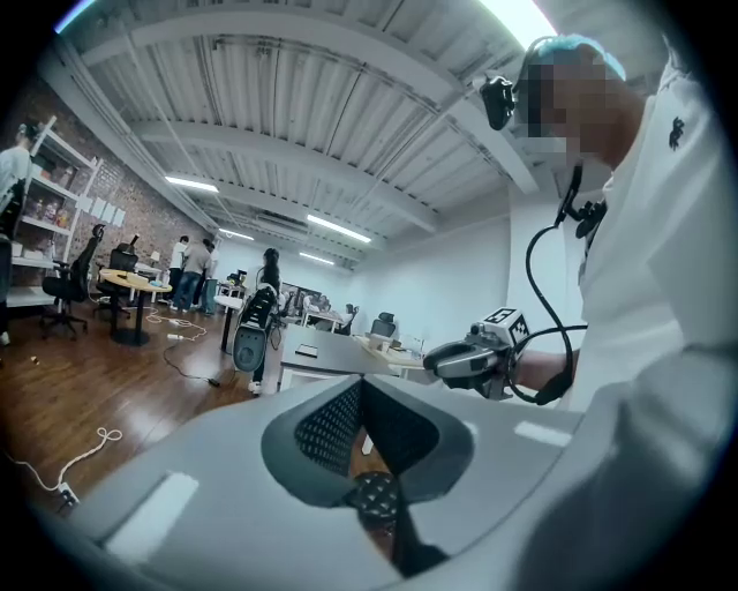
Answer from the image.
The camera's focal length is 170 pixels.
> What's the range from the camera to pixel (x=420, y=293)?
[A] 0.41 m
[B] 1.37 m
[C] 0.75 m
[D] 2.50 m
D
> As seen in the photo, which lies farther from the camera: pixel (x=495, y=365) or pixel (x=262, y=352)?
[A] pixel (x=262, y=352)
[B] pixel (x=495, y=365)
A
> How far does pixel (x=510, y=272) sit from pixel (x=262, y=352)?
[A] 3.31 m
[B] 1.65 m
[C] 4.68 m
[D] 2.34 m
D
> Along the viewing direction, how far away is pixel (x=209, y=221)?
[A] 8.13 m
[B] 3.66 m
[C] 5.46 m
B
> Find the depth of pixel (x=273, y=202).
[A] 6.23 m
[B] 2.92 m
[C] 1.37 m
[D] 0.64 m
B
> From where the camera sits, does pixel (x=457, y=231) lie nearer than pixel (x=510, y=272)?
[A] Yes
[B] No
B
